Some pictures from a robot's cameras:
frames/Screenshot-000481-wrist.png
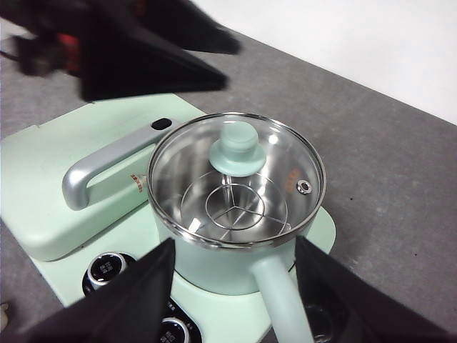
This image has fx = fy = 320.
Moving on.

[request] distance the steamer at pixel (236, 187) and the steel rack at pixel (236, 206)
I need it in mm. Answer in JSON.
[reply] {"estimate_mm": 21}
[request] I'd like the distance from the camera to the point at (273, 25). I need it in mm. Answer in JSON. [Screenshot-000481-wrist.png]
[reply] {"estimate_mm": 743}
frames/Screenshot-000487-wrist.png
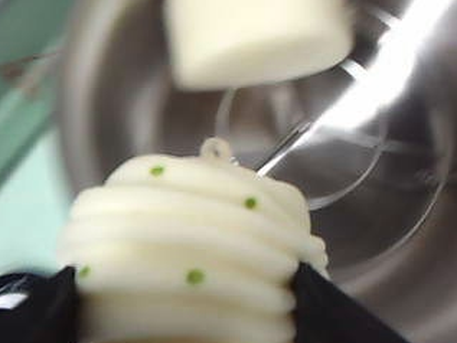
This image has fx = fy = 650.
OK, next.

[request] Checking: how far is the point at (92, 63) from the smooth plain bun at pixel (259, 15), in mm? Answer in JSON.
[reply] {"estimate_mm": 55}
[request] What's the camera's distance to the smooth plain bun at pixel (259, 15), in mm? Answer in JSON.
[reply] {"estimate_mm": 207}
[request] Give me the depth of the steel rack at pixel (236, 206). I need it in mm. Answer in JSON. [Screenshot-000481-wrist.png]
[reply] {"estimate_mm": 324}
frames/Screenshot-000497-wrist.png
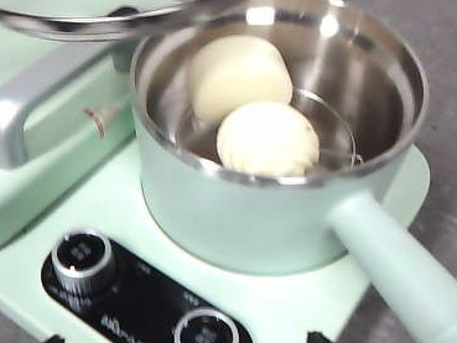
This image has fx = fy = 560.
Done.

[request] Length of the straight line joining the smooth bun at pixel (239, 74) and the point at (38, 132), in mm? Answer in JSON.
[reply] {"estimate_mm": 122}
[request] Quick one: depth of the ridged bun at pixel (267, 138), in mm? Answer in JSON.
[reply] {"estimate_mm": 301}
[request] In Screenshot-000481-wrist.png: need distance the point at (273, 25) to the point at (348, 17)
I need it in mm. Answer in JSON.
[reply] {"estimate_mm": 185}
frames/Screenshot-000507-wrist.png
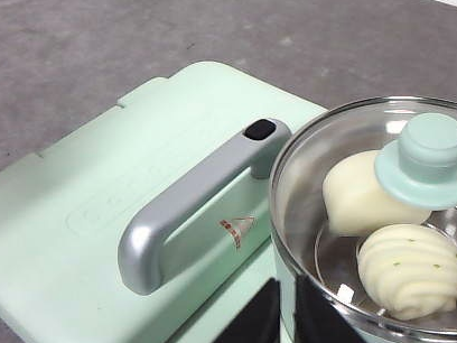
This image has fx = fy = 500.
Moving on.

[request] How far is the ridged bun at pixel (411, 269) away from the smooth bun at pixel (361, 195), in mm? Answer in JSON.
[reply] {"estimate_mm": 55}
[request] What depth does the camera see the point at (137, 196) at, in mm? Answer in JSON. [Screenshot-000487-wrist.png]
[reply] {"estimate_mm": 123}
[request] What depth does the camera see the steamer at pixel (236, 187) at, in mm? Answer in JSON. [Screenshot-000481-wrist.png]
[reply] {"estimate_mm": 329}
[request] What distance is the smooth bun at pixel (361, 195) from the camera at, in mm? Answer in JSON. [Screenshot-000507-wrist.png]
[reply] {"estimate_mm": 285}
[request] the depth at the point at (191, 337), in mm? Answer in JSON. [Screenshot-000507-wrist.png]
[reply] {"estimate_mm": 305}
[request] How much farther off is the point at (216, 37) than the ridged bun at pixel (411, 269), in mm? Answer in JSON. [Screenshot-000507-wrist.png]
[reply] {"estimate_mm": 408}
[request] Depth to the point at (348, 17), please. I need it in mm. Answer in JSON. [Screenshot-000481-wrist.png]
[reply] {"estimate_mm": 618}
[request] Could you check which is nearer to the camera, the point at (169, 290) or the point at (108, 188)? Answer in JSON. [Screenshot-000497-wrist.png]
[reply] {"estimate": "point at (169, 290)"}
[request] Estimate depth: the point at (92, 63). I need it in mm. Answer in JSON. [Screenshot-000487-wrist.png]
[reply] {"estimate_mm": 202}
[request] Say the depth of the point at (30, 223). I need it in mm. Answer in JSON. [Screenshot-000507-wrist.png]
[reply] {"estimate_mm": 340}
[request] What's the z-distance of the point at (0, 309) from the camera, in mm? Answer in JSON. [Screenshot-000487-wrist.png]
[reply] {"estimate_mm": 237}
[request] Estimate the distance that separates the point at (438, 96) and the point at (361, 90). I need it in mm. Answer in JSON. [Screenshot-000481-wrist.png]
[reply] {"estimate_mm": 133}
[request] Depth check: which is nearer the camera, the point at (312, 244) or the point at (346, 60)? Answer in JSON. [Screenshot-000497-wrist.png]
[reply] {"estimate": "point at (312, 244)"}
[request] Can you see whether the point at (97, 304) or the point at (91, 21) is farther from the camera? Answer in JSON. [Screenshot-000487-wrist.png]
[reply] {"estimate": "point at (91, 21)"}
